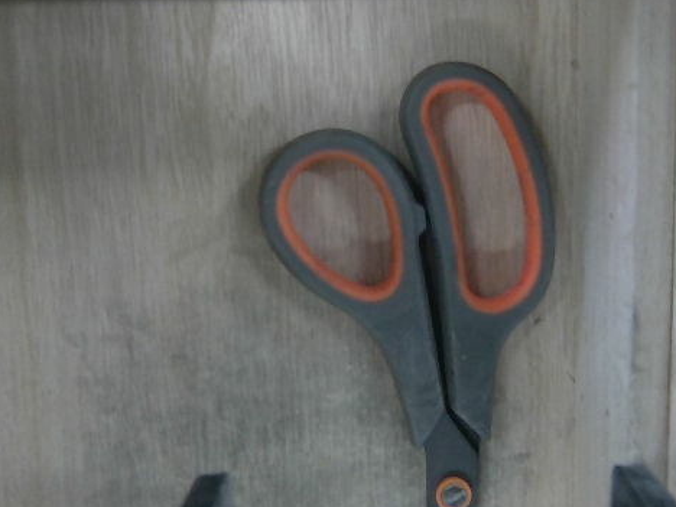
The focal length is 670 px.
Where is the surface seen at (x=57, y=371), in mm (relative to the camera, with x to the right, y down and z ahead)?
(-79, 34, 194)

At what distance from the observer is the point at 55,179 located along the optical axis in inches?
7.32

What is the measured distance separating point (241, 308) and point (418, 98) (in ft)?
0.249

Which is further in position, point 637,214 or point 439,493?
point 439,493

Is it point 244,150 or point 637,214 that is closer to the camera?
point 637,214

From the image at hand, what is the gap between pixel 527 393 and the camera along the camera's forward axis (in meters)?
0.196

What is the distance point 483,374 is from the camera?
18.7 cm

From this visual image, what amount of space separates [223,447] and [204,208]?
0.228 ft

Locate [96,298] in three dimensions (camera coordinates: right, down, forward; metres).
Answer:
(-0.068, 0.013, 0.191)

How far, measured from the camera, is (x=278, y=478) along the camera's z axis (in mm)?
199

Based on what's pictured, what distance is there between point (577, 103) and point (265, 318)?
10.6cm

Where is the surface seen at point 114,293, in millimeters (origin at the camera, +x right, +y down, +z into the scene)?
(-62, 11, 190)

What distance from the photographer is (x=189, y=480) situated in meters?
0.199

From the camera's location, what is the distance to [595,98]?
0.176 metres

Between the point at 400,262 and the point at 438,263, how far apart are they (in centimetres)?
1.1

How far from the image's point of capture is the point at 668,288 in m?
0.157

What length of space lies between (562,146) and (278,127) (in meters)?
0.079

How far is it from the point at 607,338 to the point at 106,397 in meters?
0.140

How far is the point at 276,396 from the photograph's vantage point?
19.5 cm

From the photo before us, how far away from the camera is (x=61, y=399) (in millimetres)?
195

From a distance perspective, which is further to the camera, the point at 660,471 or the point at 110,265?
the point at 110,265
